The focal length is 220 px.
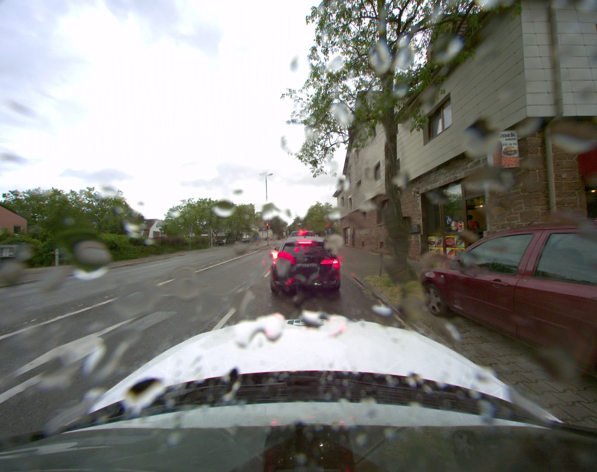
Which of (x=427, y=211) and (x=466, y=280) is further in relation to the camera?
(x=427, y=211)

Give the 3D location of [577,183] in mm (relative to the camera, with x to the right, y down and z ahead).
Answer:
(6511, -1184, 5283)

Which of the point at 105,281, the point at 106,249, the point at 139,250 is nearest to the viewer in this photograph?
the point at 105,281

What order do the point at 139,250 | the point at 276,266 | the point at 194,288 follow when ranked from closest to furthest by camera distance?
the point at 276,266
the point at 194,288
the point at 139,250

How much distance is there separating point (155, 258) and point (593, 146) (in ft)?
77.0

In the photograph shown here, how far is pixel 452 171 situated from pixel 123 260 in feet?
73.7

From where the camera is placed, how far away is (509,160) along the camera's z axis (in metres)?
5.39

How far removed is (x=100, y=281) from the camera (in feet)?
28.0

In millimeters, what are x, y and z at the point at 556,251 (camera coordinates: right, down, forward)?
(2569, 168, 2262)

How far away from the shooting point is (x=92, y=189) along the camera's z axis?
50.9 metres

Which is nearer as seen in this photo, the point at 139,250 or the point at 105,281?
the point at 105,281

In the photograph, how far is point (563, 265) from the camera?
7.39 ft

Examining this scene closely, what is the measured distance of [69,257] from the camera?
644 inches

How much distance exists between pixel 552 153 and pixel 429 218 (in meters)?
4.48

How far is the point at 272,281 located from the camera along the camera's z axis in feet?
17.7

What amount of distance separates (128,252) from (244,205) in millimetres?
39983

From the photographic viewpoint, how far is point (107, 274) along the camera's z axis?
35.5 ft

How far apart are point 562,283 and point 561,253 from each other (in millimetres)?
480

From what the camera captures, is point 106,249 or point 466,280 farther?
point 106,249

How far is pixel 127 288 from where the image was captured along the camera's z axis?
6.94 metres

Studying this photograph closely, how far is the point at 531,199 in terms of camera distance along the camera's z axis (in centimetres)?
525

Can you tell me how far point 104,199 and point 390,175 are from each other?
6413 centimetres

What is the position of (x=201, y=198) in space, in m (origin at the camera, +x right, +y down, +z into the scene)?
(-25.87, -9.15, 57.27)
